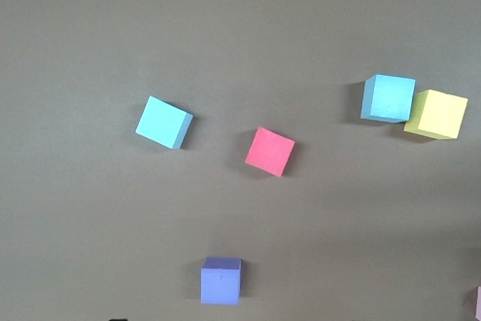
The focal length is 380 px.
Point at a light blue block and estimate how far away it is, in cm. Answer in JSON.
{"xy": [164, 124], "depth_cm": 56.5}
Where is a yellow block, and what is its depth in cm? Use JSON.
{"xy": [438, 111], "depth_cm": 56.2}
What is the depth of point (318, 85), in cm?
61.6
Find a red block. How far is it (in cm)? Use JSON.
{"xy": [270, 150], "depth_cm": 57.0}
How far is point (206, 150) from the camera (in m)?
0.630
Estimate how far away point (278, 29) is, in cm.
60.4
